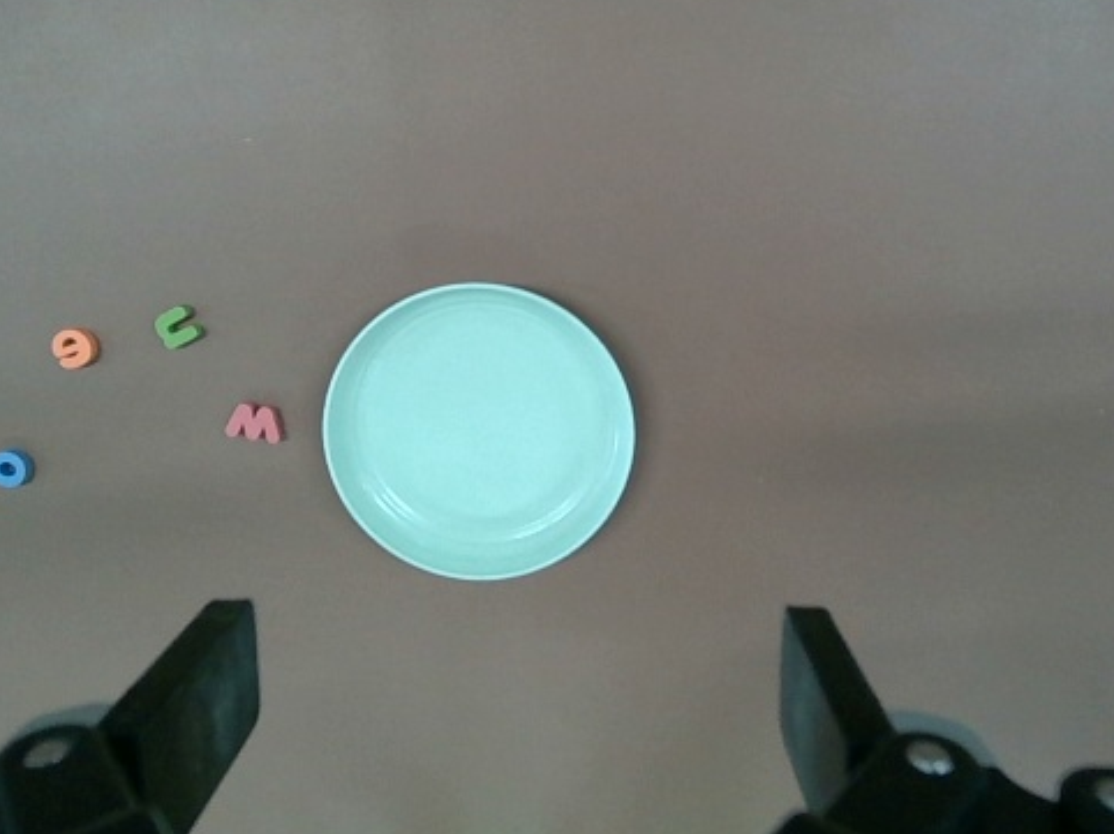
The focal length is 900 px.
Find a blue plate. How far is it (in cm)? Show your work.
Location: (479, 426)
Edges: (324, 432), (634, 432)
Size in pixels = 634 - 324 = 310 px
Physical size: about 19.8 cm
Depth = focal length * physical size / size in pixels = 900 * 19.8 / 310 = 57.5 cm
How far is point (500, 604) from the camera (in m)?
0.616
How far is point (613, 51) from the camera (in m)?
0.550
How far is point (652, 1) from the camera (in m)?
0.545
